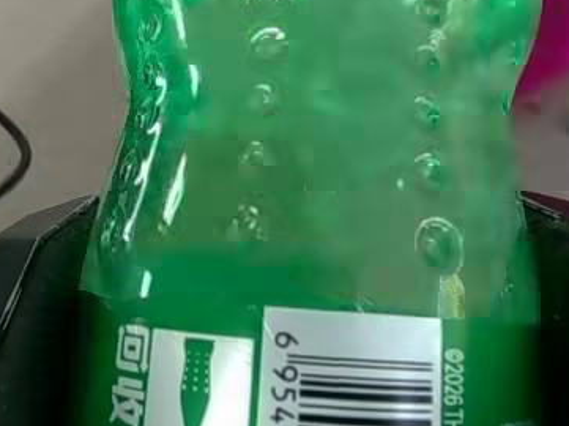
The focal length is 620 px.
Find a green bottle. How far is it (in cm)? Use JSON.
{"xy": [312, 298], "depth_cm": 6.0}
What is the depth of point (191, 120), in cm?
6.9
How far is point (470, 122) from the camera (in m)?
0.070
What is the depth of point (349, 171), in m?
0.064
